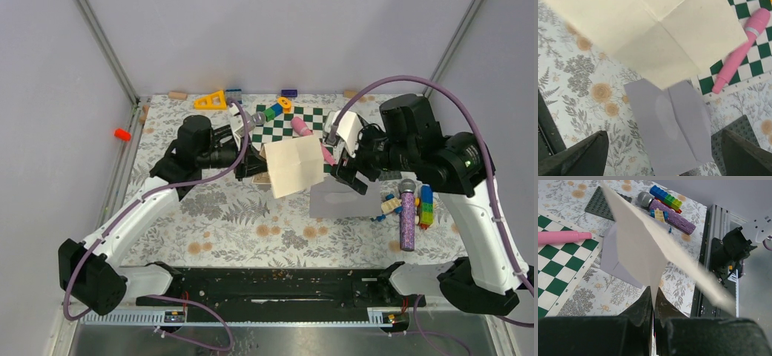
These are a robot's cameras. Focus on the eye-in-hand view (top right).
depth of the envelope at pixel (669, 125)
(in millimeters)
I'd say 496 millimeters.

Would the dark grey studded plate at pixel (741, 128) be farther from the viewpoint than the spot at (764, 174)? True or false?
true

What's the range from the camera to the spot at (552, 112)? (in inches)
About 18.5 inches from the camera.

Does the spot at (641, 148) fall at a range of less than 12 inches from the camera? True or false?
false

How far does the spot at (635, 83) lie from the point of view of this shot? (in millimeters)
It's 513 millimeters away.

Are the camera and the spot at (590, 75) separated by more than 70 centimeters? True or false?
false

